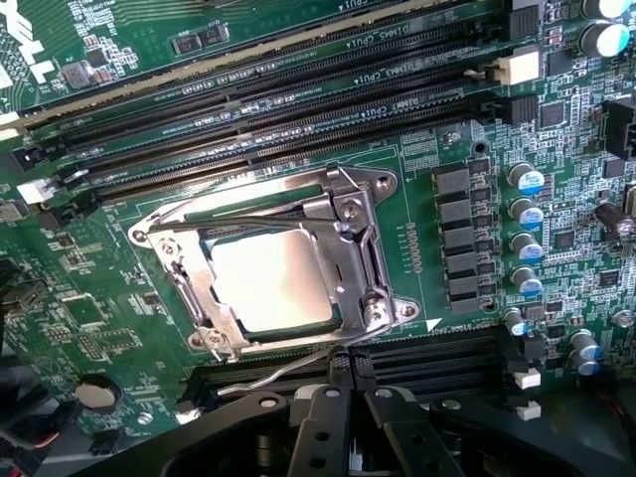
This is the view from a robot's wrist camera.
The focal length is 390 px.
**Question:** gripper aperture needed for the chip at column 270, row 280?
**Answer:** Around 43 millimetres, I'd say.

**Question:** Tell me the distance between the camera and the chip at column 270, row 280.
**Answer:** It's roughly 148 millimetres from the lens.

